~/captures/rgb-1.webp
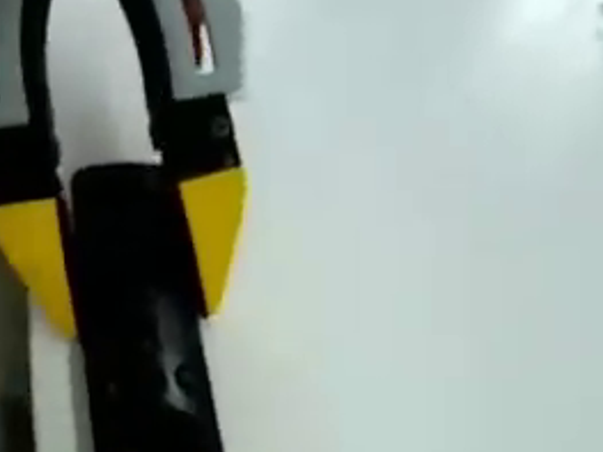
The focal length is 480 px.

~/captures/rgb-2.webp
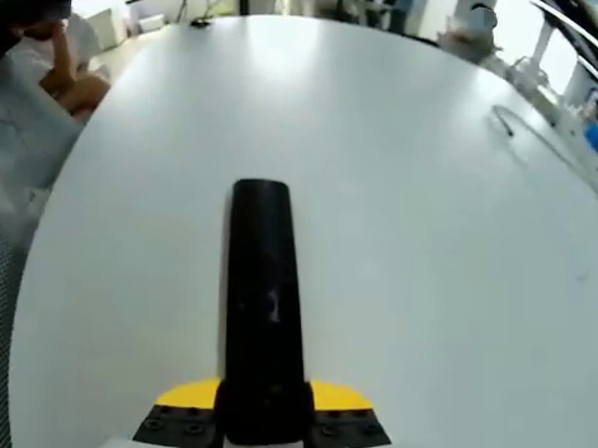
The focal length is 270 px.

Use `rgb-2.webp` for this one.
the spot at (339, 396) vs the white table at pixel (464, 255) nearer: The spot at (339, 396)
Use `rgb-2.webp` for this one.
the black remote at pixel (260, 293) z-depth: 12.0 centimeters
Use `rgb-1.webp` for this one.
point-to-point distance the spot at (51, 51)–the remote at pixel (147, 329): 16.8 centimeters
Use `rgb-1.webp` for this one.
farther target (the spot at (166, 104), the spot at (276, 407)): The spot at (276, 407)
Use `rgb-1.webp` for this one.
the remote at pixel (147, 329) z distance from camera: 13.9 centimeters
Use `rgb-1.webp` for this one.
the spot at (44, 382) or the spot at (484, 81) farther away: The spot at (484, 81)
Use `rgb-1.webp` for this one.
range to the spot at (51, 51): 21.7 centimeters
